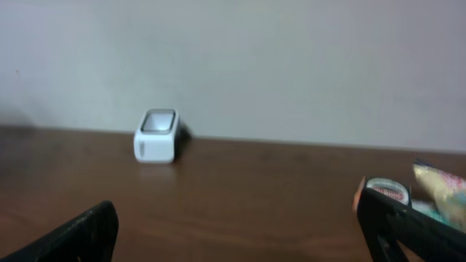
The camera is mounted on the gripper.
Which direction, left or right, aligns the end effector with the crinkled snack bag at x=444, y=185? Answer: Right.
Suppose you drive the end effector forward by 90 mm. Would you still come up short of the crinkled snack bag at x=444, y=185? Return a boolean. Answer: True
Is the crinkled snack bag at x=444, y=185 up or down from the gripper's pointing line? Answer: Down.
